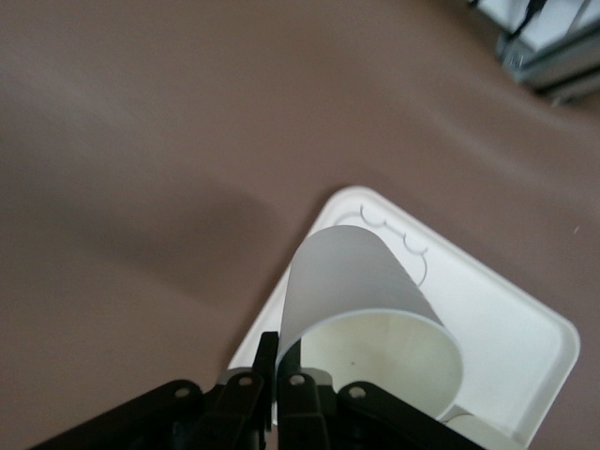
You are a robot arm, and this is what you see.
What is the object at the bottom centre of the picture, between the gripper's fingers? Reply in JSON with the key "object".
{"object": "cup"}
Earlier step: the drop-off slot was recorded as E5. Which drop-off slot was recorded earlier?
Slot E5
Tell me the distance between the spot at pixel column 386, row 403 and the tray @ column 553, row 337. Use a full sentence.
The distance of the spot at pixel column 386, row 403 from the tray @ column 553, row 337 is about 0.354 m.
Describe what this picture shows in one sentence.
A black gripper holds a pale cup over a white tray that rests on a brown surface.
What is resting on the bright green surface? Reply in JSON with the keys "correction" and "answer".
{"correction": "The surface is brown, not bright green.", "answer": "a white tray"}
